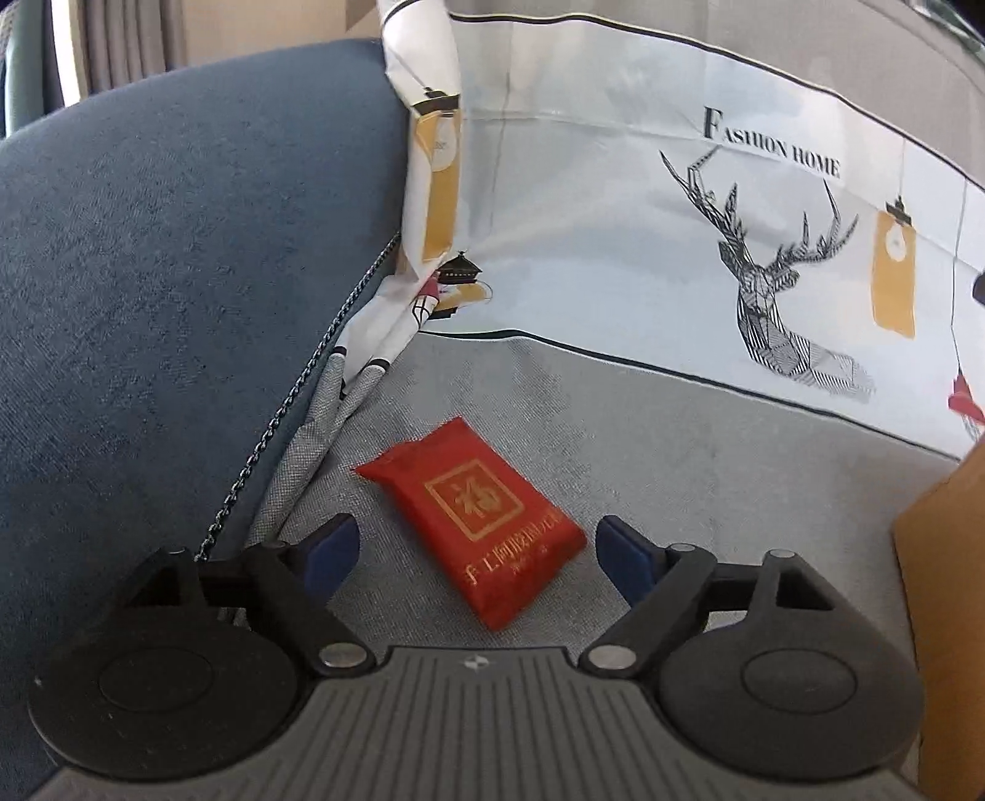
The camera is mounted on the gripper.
Q: If the grey cloth-covered seat at column 708, row 444 is struck on the side facing toward the small red snack packet at column 471, row 521, which way does it get knocked from the camera's view, right or left?
A: right
Q: After mirroring the image left-to-right, would the small red snack packet at column 471, row 521 sit to the right or left of the grey cloth-covered seat at column 708, row 444?
A: right
